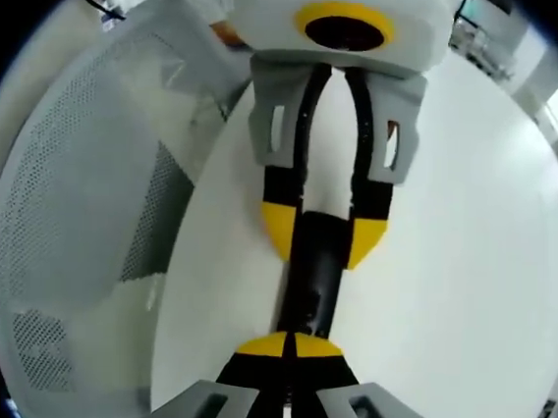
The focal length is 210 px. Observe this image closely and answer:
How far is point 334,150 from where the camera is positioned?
18.2 cm

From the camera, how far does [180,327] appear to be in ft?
0.451

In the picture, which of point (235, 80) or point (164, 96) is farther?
point (164, 96)

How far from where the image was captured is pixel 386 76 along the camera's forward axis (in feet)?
0.261

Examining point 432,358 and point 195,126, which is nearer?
point 432,358

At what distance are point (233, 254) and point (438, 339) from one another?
0.201 meters

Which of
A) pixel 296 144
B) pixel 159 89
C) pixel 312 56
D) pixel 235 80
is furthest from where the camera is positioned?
pixel 159 89

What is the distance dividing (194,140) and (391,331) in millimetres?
1226

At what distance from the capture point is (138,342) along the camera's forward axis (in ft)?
2.724

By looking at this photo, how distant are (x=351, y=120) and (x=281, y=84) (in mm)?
126

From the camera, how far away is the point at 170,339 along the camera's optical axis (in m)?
0.134

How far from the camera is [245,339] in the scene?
134mm

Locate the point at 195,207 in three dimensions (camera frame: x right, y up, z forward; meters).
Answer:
(-0.073, 0.002, 0.170)

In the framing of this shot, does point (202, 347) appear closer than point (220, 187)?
Yes

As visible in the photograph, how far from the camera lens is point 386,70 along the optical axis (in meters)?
0.074

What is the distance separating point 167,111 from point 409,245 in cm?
113.1

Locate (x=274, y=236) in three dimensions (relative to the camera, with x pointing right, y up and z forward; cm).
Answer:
(-0.3, -1.8, 13.4)

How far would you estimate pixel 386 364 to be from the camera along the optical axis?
0.387 ft

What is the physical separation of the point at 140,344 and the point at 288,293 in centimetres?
130.2

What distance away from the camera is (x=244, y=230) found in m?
0.161

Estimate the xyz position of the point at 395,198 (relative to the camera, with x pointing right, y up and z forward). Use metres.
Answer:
(0.103, 0.011, 0.164)

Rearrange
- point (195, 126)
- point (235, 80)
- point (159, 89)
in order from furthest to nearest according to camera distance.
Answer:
point (195, 126), point (159, 89), point (235, 80)

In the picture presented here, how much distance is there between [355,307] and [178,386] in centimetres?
17.3
